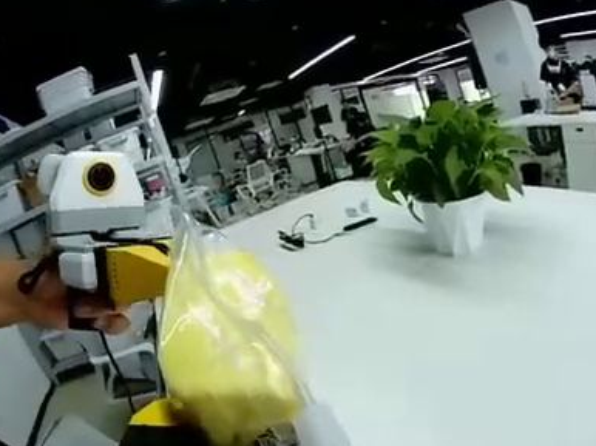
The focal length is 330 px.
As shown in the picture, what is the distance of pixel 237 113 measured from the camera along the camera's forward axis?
5.62 m

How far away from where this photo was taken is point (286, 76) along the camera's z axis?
18.095 ft

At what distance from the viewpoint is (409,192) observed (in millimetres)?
652

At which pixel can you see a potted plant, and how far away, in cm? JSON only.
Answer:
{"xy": [447, 170], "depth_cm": 51.9}

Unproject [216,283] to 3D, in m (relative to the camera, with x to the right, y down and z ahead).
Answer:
(-0.024, 0.018, 0.092)

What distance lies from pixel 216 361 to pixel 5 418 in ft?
7.29

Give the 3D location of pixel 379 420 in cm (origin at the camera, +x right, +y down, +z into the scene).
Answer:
(10.6, 22.6, 32.4)

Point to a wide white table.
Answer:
(508,348)

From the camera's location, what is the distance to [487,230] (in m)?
0.71

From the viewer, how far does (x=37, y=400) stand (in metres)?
1.47

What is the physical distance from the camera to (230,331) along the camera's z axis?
0.08 m

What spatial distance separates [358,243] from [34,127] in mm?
2078

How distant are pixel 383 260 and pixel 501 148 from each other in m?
0.37

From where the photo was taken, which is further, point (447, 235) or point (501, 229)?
point (501, 229)

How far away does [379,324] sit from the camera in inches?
20.26

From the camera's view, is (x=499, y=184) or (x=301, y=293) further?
(x=301, y=293)

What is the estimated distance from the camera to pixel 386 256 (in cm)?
75.8

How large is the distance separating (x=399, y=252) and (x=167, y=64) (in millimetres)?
4415

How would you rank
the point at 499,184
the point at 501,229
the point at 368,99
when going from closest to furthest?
the point at 499,184, the point at 501,229, the point at 368,99

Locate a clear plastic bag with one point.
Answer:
(223,332)
